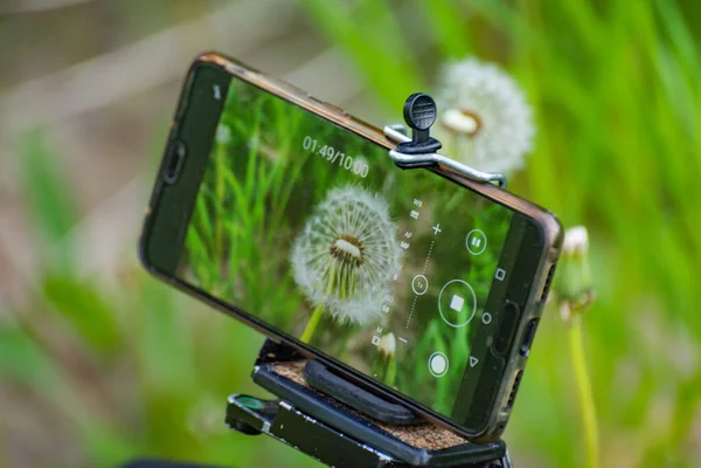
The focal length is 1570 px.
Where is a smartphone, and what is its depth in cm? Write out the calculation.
Position in the image: (351, 247)
Opposite edges: (168, 135), (526, 356)
Size in pixels = √((526 − 168)² + (356 − 135)²) = 421 px
True size ≈ 14.2 cm
Distance from the camera = focal length × true size / size in pixels = 1570 × 14.2 / 421 = 53.0 cm
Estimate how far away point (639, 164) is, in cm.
78.4
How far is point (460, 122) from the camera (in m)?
0.58
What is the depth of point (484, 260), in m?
0.51
